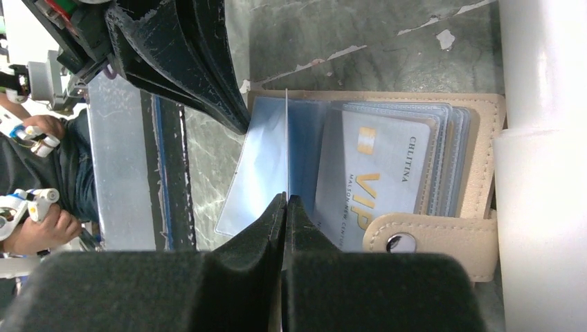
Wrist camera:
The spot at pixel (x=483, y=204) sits 10.9 cm from the camera.
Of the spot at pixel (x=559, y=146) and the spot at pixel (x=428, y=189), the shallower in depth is the spot at pixel (x=559, y=146).
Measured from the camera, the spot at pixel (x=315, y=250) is 8.1 cm away.
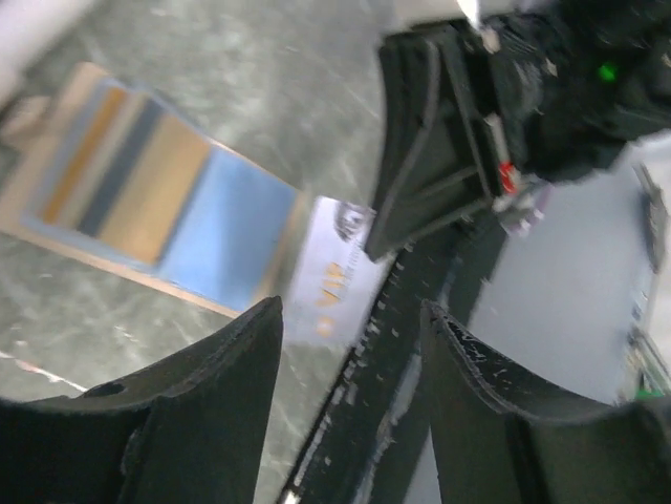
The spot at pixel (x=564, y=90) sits 28.6 cm from the camera.
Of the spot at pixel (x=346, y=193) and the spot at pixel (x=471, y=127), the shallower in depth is the spot at pixel (x=471, y=127).
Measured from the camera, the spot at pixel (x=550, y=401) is 6.7 cm away.
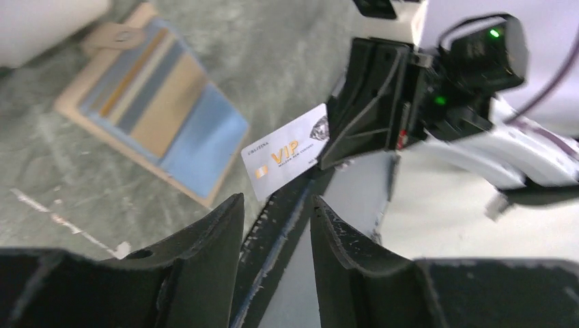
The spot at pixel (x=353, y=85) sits 27.6 cm from the camera.
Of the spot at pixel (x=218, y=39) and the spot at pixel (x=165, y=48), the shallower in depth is the spot at pixel (x=165, y=48).
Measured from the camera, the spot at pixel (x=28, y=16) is 14.8 cm away.
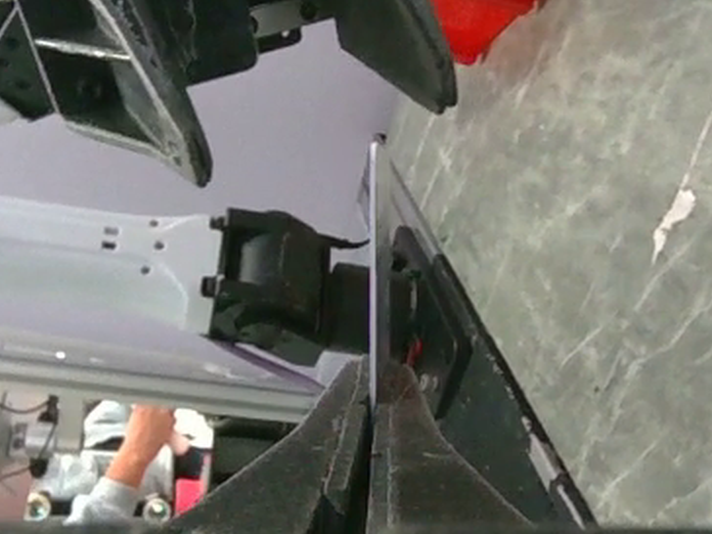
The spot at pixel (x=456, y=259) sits 56.0 cm from the camera.
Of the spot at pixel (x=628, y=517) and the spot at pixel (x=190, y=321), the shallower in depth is the spot at pixel (x=628, y=517).
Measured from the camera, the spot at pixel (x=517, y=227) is 46.8 cm away.
